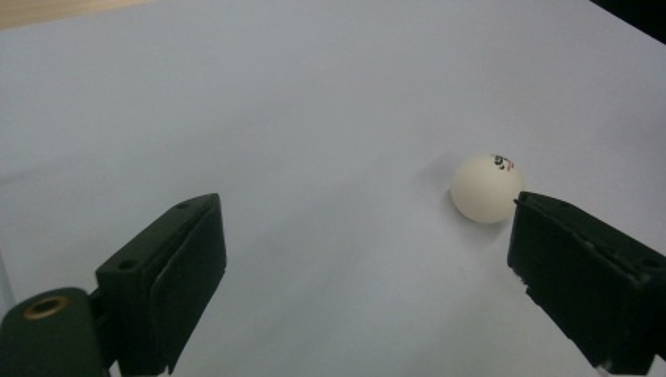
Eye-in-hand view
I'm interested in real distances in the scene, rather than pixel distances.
Question: Estimate the distance that separates point (150,206) and point (211,66).
Answer: 0.114 metres

Question: I need to know: is the ball over 0.1 metres from the camera? Write 'n/a' for anything that's not in the picture.
Answer: Yes

Question: Tell me the distance between the camera and point (318,190).
Answer: 0.200 metres

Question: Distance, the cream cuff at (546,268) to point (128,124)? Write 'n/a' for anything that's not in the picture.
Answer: n/a

